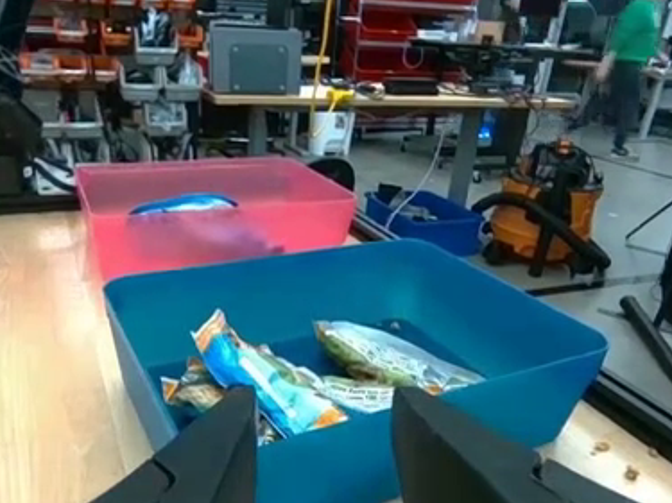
Work out how far the gripper fingertips are from the blue bin located at (481, 349).
A) 18.8 cm
B) 11.2 cm
C) 52.5 cm
D) 31.4 cm
-> D
